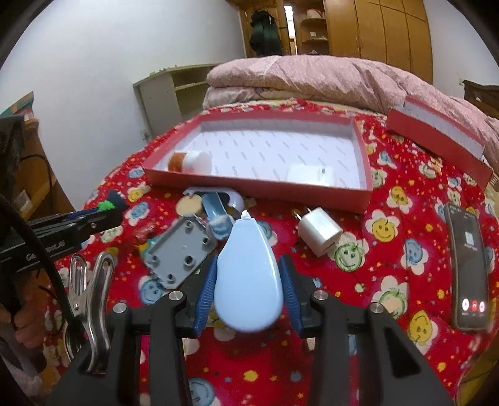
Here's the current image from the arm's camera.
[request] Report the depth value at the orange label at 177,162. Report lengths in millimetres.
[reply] About 211 millimetres from the camera.
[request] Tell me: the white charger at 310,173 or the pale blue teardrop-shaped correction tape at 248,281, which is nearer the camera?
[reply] Closer: the pale blue teardrop-shaped correction tape
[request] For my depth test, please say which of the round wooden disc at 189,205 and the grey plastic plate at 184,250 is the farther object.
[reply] That would be the round wooden disc.
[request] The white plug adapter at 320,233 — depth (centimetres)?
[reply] Looks like 13.9 centimetres.
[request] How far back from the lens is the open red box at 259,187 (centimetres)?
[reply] Approximately 18.4 centimetres.
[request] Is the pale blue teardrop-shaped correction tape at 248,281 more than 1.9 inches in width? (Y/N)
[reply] N
